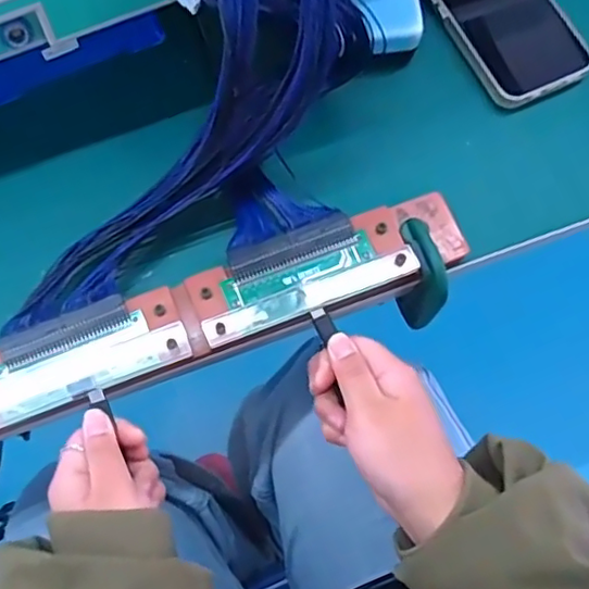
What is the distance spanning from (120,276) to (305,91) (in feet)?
0.528

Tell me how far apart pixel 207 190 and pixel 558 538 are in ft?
0.876

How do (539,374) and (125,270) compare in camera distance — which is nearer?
(125,270)

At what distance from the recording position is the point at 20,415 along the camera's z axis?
0.361m

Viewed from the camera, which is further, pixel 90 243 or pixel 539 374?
pixel 539 374

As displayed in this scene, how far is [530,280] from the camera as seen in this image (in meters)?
2.026

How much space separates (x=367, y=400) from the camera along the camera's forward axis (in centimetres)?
35.9

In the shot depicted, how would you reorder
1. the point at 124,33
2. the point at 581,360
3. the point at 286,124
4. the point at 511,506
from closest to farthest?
the point at 511,506 → the point at 286,124 → the point at 124,33 → the point at 581,360

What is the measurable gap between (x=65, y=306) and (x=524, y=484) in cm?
27.8

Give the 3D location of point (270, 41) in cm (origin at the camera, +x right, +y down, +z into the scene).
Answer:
(-1.6, -14.4, 37.5)

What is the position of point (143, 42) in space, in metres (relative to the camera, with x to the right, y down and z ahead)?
(-0.110, -0.181, 0.462)

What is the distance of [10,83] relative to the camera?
0.436 meters

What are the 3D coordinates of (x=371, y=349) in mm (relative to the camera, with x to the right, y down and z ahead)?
(44, 34, 388)

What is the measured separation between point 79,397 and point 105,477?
55 mm

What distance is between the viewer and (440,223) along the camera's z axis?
1.413 feet

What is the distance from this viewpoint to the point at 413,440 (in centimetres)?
34.8

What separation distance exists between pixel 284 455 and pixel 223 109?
30.4 centimetres

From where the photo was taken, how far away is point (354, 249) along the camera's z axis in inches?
16.26

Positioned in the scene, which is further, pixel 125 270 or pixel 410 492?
pixel 125 270

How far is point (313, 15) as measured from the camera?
1.112 ft

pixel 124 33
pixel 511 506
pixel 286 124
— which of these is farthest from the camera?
pixel 124 33

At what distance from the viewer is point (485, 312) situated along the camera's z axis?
2.119 meters

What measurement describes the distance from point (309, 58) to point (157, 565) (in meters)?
0.278
